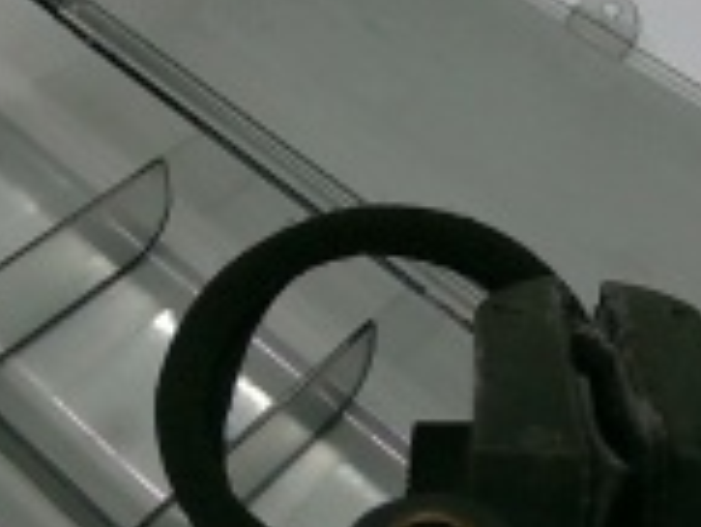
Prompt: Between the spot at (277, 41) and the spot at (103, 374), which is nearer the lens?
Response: spot at (103, 374)

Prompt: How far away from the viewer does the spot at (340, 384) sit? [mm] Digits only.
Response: 206

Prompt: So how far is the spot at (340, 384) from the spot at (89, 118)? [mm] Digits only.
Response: 87

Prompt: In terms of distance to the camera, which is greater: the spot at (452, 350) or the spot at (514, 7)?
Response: spot at (514, 7)

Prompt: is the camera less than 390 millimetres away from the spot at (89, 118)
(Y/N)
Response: Y

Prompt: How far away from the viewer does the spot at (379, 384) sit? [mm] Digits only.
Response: 221

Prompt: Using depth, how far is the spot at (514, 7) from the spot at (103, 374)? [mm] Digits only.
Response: 155

